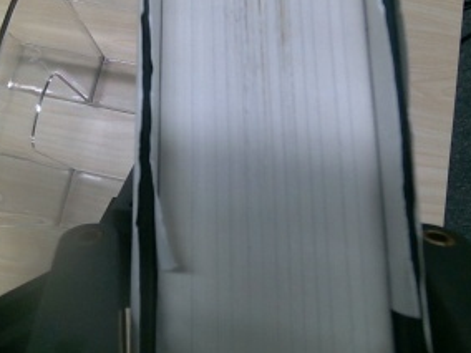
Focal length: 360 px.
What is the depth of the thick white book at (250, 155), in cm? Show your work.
Actual span ≈ 5.0 cm
Edge pixels: (138, 155), (410, 155)
Span in pixels = 410 - 138 = 272 px
Depth = focal length * actual span / span in pixels = 360 * 5.0 / 272 = 6.6 cm
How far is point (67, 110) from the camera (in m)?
0.297
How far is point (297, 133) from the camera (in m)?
0.068
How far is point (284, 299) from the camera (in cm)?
6.4
